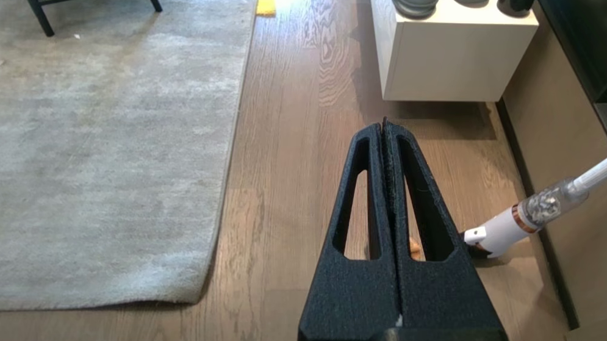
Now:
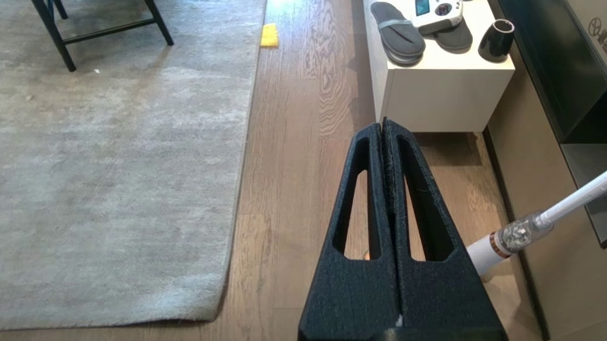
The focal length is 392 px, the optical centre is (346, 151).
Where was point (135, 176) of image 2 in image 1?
[114, 146]
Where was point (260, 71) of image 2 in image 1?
[255, 40]
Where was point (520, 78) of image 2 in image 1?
[543, 37]
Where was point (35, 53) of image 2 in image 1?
[9, 18]
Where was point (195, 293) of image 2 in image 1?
[176, 272]
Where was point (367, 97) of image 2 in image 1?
[371, 68]
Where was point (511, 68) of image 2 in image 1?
[534, 23]
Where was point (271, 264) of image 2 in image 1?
[264, 242]
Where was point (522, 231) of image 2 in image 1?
[551, 201]
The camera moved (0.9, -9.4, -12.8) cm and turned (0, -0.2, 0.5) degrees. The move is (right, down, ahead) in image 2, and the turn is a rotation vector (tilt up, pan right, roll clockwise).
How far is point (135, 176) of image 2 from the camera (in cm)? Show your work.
Match in image 1: (114, 146)
Lens distortion: small
Without the rotation = (114, 146) rotated by (0, 0.2, -0.5) degrees = (116, 148)
Disparity in y = 148 − 176 = -28 px
Pixels from centre = 148 − 151 = -3 px
Depth = (focal length × move down − pixels from centre × move ahead) ÷ disparity = (392 × (-9.4) − (-3) × (-12.8)) ÷ (-28) = (-3684.8 − 38.4) ÷ (-28) = -3723.2 ÷ (-28) = 133.0 cm
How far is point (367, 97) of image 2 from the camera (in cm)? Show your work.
Match in image 1: (371, 68)
Lens distortion: small
Without the rotation = (371, 68) rotated by (0, 0.2, -0.5) degrees = (372, 68)
Disparity in y = 68 − 97 = -29 px
Pixels from centre = 68 − 151 = -83 px
Depth = (focal length × move down − pixels from centre × move ahead) ÷ disparity = (392 × (-9.4) − (-83) × (-12.8)) ÷ (-29) = (-3684.8 − 1062.4) ÷ (-29) = -4747.2 ÷ (-29) = 163.7 cm
